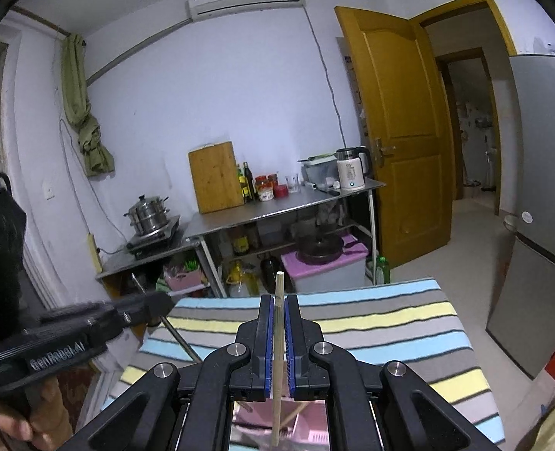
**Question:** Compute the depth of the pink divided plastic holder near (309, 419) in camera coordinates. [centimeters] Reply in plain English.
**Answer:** In camera coordinates, the pink divided plastic holder near (309, 419) has a depth of 22.2 cm.

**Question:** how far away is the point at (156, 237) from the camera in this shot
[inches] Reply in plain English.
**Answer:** Along the camera's viewing axis, the point at (156, 237) is 47.4 in out.

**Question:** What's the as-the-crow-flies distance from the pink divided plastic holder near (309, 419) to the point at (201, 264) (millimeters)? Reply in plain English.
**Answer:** Going straight from the pink divided plastic holder near (309, 419) to the point at (201, 264) covers 1119 mm.

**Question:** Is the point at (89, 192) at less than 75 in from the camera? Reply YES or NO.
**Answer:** YES

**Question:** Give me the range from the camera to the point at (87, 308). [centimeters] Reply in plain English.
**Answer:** From the lens, the point at (87, 308) is about 13.4 cm away.

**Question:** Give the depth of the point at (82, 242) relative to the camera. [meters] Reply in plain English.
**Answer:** The point at (82, 242) has a depth from the camera of 1.060 m.

